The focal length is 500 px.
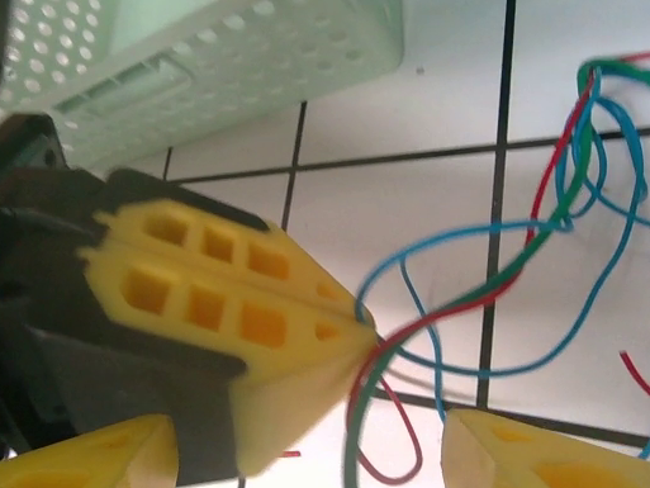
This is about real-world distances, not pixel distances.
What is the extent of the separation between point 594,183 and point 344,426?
0.13 meters

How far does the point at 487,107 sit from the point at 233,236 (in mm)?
136

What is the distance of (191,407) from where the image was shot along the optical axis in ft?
0.30

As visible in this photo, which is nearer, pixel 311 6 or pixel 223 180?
pixel 311 6

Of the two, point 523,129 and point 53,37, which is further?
point 53,37

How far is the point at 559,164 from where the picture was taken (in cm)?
18.6

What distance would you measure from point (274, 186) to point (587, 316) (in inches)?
5.96

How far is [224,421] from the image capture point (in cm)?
9.4

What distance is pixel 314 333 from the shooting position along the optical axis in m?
0.10

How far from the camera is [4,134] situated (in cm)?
12.3

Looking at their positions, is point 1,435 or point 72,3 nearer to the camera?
point 1,435

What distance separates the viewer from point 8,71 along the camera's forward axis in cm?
30.6

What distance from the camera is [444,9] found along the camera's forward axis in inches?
9.04

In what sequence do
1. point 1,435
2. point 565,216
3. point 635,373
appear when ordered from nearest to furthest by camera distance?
point 1,435 → point 635,373 → point 565,216

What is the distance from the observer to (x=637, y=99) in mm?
178

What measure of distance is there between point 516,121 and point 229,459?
0.536 feet

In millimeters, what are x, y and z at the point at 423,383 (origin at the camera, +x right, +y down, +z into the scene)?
(37, 52, 189)

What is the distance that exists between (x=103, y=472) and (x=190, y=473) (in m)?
0.04

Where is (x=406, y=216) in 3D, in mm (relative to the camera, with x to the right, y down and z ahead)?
(34, -12, 212)

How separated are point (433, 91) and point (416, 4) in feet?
0.16

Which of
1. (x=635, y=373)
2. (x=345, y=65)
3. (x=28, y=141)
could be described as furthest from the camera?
(x=345, y=65)

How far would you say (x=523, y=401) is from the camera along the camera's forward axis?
17.0cm

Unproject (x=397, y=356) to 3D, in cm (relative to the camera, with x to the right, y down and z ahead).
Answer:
(2.8, 4.4, 19.7)
